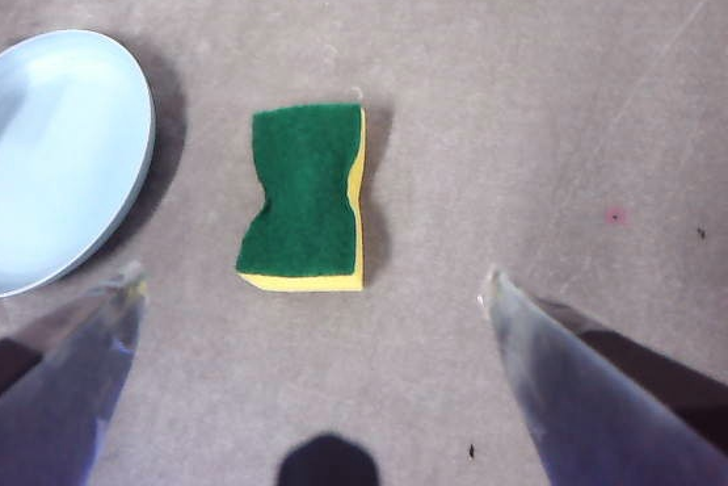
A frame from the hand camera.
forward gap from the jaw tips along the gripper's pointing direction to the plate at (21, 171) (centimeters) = 28.6
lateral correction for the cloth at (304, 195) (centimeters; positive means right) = -0.7
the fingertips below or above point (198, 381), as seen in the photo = above
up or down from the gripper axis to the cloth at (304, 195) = down
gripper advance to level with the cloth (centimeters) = 17.6
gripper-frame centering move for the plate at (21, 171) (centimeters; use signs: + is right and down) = -21.5, 8.5
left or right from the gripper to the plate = left
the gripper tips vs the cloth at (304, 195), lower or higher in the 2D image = lower
